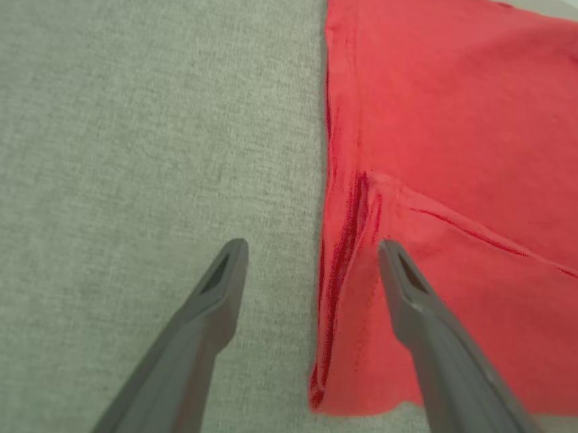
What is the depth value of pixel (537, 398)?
I'd say 132 mm.
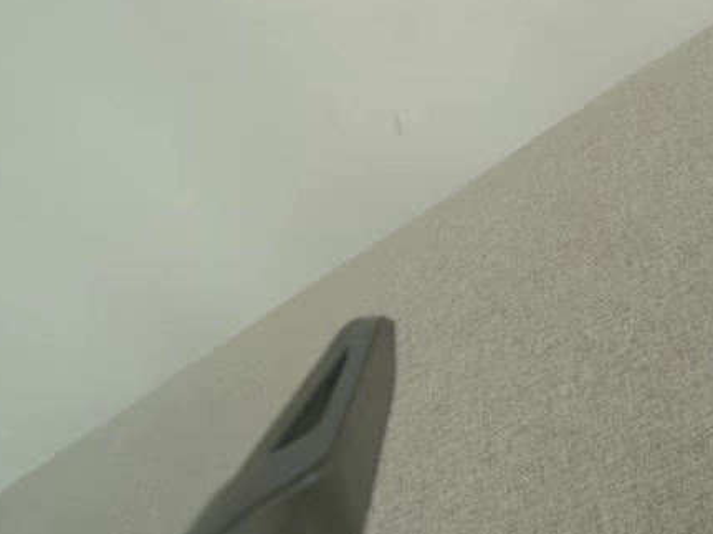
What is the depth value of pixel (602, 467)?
I'd say 212 mm.
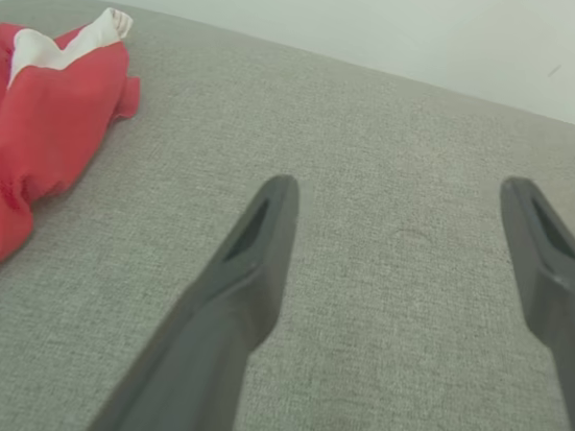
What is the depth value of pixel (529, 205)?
I'd say 90 mm.
